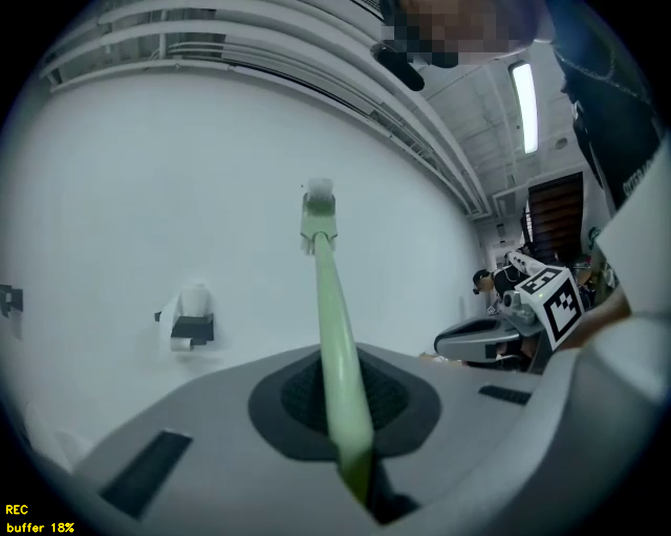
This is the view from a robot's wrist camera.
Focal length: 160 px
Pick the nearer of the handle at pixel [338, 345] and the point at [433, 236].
The handle at pixel [338, 345].

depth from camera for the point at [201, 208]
44.5 cm.

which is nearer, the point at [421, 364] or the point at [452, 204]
The point at [421, 364].

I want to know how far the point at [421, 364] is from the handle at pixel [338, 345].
4.9 cm.

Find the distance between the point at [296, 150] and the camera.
68.5 cm.

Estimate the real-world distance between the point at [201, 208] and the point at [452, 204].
286.7 cm.

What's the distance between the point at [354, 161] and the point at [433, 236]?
101.6 cm.

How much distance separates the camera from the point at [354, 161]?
90.9 cm.

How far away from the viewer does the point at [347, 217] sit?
80.0 cm.

